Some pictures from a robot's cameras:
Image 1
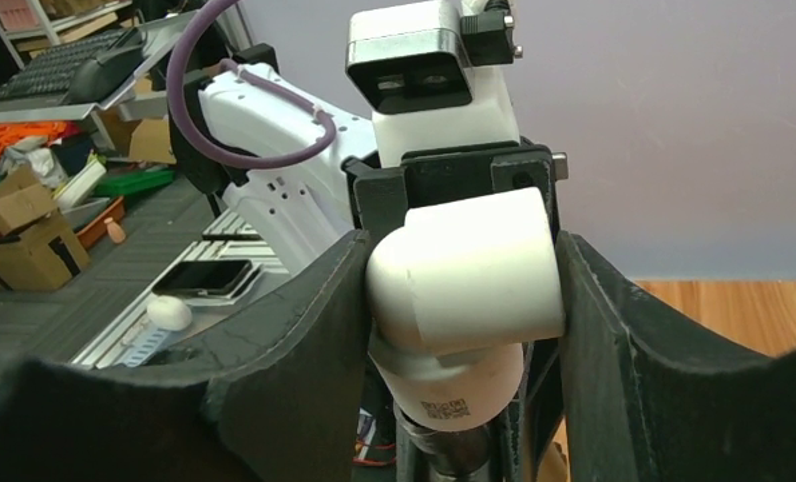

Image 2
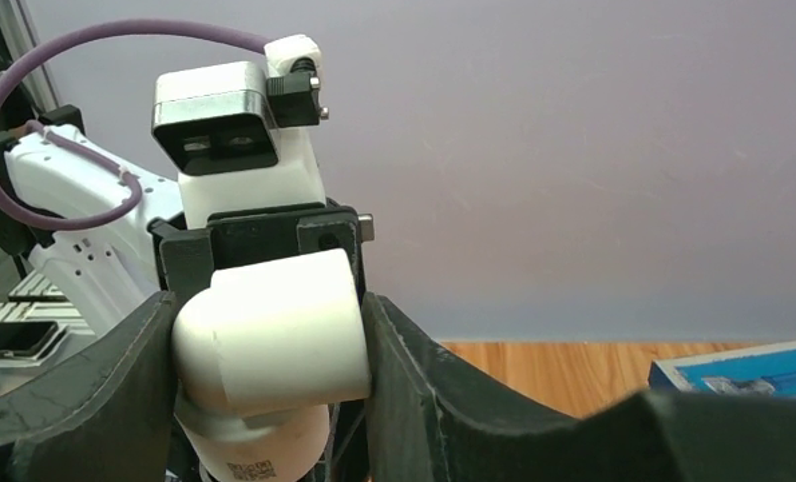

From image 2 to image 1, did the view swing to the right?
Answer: No
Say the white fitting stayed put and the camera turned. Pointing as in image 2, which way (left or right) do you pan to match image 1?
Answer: Left
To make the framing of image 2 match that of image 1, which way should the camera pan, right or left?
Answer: Left
